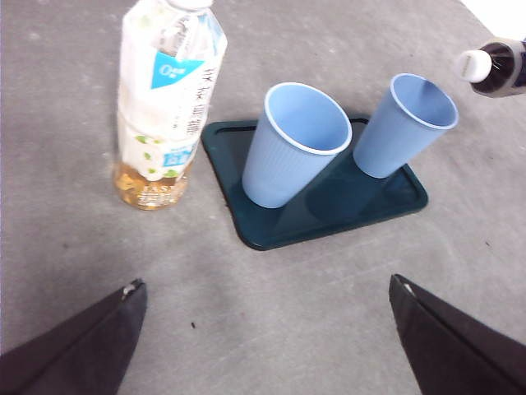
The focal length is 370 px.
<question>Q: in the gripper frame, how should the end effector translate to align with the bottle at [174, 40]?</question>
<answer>Roughly 56 mm to the left and 80 mm up.</answer>
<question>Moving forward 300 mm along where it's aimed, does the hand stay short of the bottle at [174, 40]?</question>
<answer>Nope</answer>
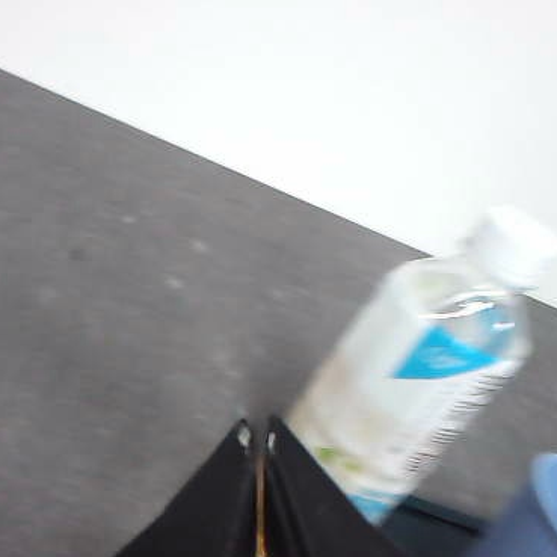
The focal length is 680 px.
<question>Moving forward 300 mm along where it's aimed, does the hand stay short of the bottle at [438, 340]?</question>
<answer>Nope</answer>
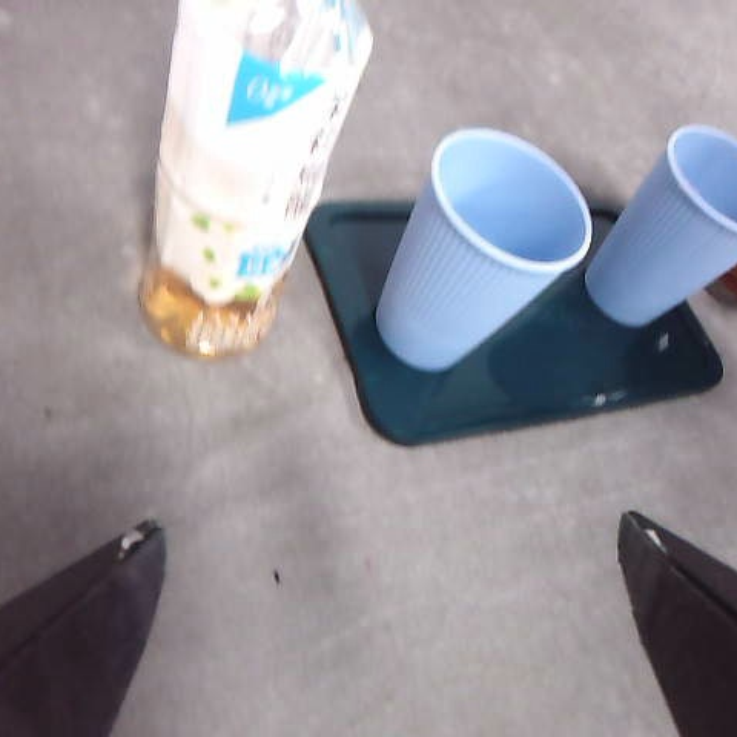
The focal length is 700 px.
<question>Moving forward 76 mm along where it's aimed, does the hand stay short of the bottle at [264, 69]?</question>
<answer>Yep</answer>
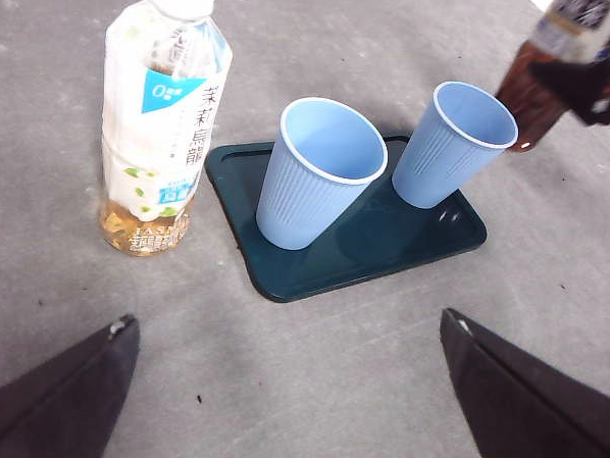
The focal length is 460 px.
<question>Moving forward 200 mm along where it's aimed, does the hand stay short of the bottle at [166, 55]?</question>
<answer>Nope</answer>
